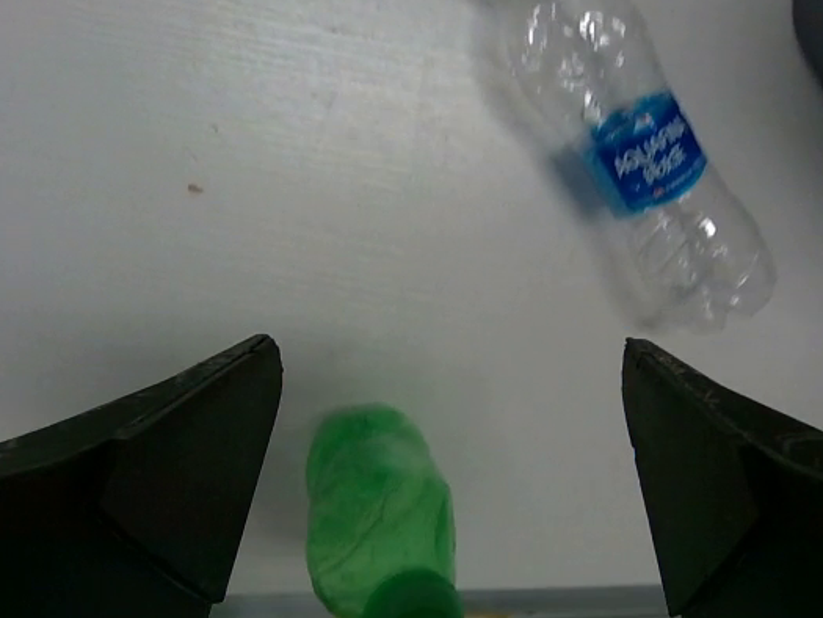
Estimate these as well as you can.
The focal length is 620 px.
When the blue label is moved to the bottle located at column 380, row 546, is the motion up or down in the image?
down
From the camera's view, to reach the bottle, which way must the blue label travel horizontally?
left
Assess: is the blue label too wide for a finger spread of 0.1 metres? Return a boolean.
False
